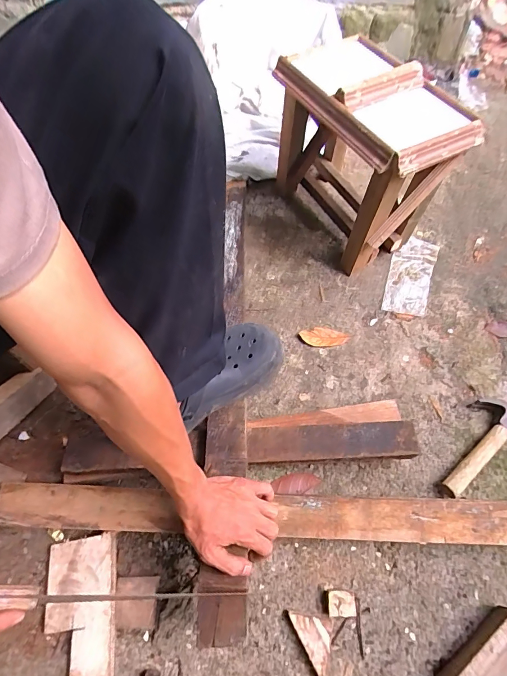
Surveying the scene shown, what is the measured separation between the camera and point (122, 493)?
0.557m

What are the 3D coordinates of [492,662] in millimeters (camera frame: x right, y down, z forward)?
(313, 425, 498)

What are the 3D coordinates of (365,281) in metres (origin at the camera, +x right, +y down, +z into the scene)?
(0.260, -0.131, 0.879)

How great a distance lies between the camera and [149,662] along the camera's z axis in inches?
20.62

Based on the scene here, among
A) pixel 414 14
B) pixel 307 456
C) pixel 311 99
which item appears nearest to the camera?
pixel 307 456

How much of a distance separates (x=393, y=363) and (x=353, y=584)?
0.393 meters

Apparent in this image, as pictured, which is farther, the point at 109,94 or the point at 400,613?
the point at 400,613

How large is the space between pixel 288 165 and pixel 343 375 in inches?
22.27

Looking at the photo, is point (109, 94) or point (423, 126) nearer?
point (109, 94)

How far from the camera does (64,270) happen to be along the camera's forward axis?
0.252 metres

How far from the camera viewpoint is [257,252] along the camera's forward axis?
2.977 feet

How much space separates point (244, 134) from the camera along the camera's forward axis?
110.7 centimetres

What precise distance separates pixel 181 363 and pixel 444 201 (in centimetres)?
92.8

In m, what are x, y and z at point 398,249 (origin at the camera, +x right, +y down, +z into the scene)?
(0.352, -0.214, 0.920)

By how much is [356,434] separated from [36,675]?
558 mm

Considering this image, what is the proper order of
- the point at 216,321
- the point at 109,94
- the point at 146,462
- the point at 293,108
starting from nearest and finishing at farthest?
the point at 109,94 → the point at 146,462 → the point at 216,321 → the point at 293,108

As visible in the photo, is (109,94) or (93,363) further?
(93,363)

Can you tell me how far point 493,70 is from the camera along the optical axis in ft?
4.820

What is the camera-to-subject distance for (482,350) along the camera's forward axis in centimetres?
78.8

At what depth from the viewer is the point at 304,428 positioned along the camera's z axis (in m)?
0.616

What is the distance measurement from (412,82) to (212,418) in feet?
2.362

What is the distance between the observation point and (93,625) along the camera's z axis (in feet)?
1.709

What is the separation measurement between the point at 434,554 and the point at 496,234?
793mm
